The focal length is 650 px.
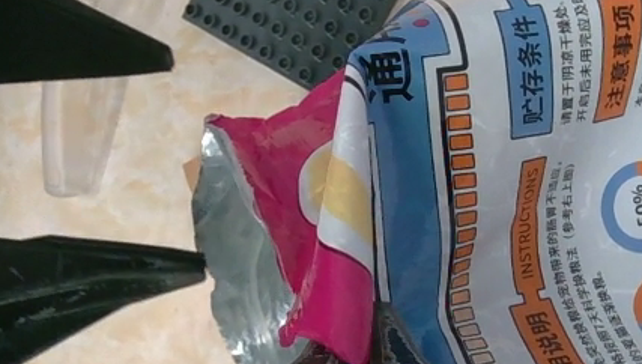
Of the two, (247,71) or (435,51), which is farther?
(247,71)

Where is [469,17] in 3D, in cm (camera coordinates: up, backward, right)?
(4.1, -16.2, 3.7)

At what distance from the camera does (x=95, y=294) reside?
0.686ft

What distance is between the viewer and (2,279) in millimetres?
173

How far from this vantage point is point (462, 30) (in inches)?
6.33

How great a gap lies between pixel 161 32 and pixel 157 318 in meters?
0.195

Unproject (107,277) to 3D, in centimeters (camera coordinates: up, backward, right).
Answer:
(-2.9, -19.8, -6.3)

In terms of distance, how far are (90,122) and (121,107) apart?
0.092ft

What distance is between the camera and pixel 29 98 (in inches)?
20.03

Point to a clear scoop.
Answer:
(68, 98)

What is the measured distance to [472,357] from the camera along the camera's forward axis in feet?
0.587

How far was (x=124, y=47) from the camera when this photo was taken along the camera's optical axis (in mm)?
246

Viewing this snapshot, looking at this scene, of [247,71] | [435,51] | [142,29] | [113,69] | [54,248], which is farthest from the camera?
[142,29]

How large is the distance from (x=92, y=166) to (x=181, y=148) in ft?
0.246

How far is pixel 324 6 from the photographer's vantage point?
0.406 meters

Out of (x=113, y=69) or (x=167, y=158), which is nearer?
(x=113, y=69)

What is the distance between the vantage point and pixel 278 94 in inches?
16.67
